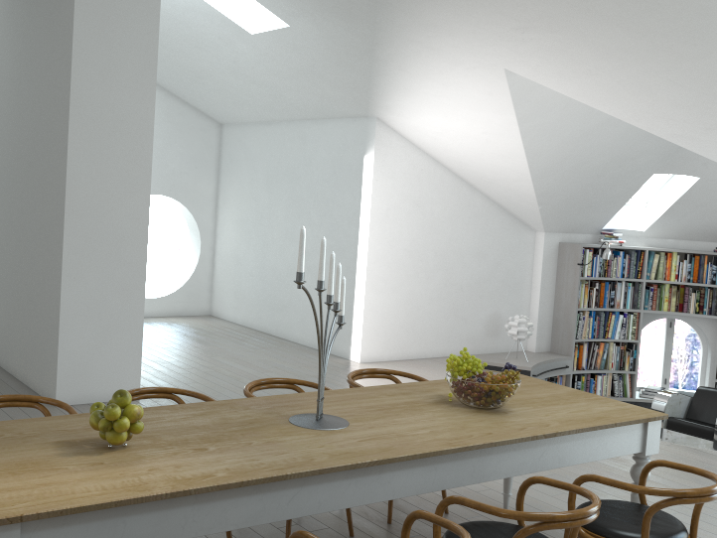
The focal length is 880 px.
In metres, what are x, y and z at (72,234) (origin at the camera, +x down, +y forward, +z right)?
(-0.26, 6.69, -2.21)

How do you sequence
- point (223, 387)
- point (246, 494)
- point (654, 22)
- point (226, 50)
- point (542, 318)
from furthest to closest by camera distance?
1. point (542, 318)
2. point (226, 50)
3. point (223, 387)
4. point (654, 22)
5. point (246, 494)

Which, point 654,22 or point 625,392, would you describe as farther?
point 625,392

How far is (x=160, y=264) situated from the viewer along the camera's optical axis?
1875cm

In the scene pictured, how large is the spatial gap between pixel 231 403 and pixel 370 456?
0.90 metres

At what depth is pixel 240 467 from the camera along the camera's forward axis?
10.4 ft

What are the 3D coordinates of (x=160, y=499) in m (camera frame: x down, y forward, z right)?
(0.74, 2.83, -0.64)

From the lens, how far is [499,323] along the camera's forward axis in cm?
1068

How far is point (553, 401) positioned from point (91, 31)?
4408 mm

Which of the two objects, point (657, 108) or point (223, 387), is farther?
point (223, 387)

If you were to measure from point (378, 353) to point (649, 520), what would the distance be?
6.03 m

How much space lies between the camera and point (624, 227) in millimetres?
11190

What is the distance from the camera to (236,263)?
1150 centimetres

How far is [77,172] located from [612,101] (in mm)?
4154

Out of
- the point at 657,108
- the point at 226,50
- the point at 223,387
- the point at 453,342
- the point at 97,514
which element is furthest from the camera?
the point at 453,342

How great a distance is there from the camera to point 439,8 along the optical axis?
6488 millimetres

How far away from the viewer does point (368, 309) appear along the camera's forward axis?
9.43 meters

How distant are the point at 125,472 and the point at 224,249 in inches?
349

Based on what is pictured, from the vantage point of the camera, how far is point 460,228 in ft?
33.2

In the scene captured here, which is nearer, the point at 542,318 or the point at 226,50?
the point at 226,50

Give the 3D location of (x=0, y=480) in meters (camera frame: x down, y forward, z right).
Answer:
(0.69, 2.81, -1.16)

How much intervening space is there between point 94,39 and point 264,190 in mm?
4489

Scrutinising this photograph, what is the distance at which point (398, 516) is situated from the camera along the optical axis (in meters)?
5.03
